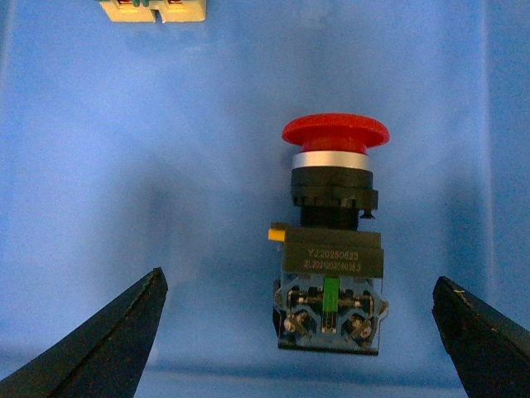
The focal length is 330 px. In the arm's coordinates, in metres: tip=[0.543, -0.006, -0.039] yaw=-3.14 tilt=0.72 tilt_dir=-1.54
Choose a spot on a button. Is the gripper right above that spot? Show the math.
Button: pixel (331, 240)
Spot straight below the gripper: (293, 273)
Gap right in the image: about 0.011 m
Gap up in the image: about 0.010 m
Image right, in the arm's axes = (cos(yaw), sin(yaw)) = (cos(-3.14), sin(-3.14)) = (-1.000, -0.002)
Image up, in the arm's axes = (-sin(yaw), cos(yaw)) = (0.002, -1.000)
Move = gap right * image right + gap up * image up = 0.011 * (-1.000, -0.002) + 0.010 * (0.002, -1.000) = (-0.011, -0.010) m
Goal = tip + move = (0.543, -0.006) + (-0.011, -0.010) = (0.532, -0.016) m
Length of the move = sqrt((-0.011)^2 + (-0.010)^2) = 0.015 m
Lined up (within 0.02 m)? 0.015 < 0.02, so yes
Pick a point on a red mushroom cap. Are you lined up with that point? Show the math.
Red mushroom cap: pixel (334, 132)
Spot straight below the gripper: (293, 273)
Gap right in the image: about 0.012 m
Gap up in the image: about 0.044 m
Image right, in the arm's axes = (cos(yaw), sin(yaw)) = (cos(-3.14), sin(-3.14)) = (-1.000, -0.002)
Image up, in the arm's axes = (-sin(yaw), cos(yaw)) = (0.002, -1.000)
Move = gap right * image right + gap up * image up = 0.012 * (-1.000, -0.002) + 0.044 * (0.002, -1.000) = (-0.012, -0.044) m
Goal = tip + move = (0.543, -0.006) + (-0.012, -0.044) = (0.531, -0.050) m
Length of the move = sqrt((-0.012)^2 + (-0.044)^2) = 0.046 m
Lined up (within 0.02 m)? 0.046 >= 0.02, so no
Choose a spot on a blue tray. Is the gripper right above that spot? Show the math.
Blue tray: pixel (123, 166)
Spot straight below the gripper: (293, 273)
Gap right in the image: about -0.070 m
Gap up in the image: about 0.042 m
Image right, in the arm's axes = (cos(yaw), sin(yaw)) = (cos(-3.14), sin(-3.14)) = (-1.000, -0.002)
Image up, in the arm's axes = (-sin(yaw), cos(yaw)) = (0.002, -1.000)
Move = gap right * image right + gap up * image up = -0.070 * (-1.000, -0.002) + 0.042 * (0.002, -1.000) = (0.070, -0.042) m
Goal = tip + move = (0.543, -0.006) + (0.070, -0.042) = (0.613, -0.048) m
Length of the move = sqrt(0.070^2 + (-0.042)^2) = 0.082 m
Lined up (within 0.02 m)? 0.082 >= 0.02, so no
